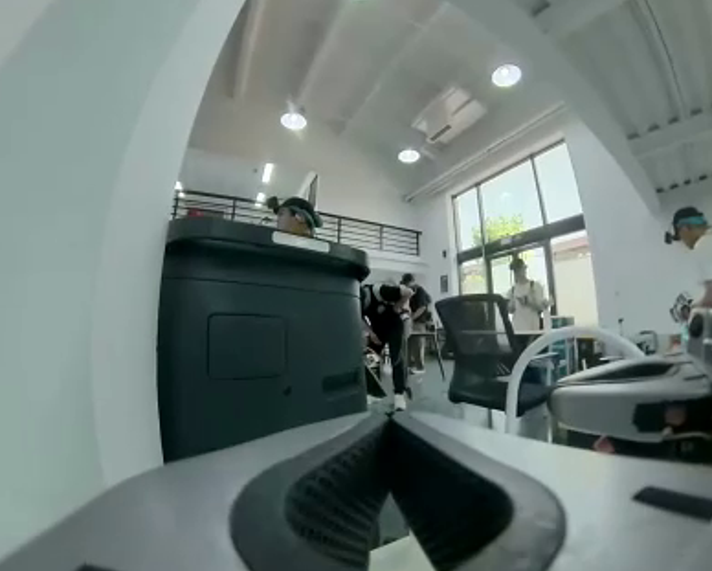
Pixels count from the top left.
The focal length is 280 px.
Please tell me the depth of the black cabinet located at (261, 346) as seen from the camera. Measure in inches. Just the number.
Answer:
21.3
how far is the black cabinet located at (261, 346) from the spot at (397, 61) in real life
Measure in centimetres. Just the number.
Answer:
537.7
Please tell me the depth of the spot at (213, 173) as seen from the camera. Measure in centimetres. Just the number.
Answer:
537.7
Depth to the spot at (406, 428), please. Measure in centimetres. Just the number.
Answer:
9.6
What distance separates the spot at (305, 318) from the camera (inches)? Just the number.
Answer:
24.1
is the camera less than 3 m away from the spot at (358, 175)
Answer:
no
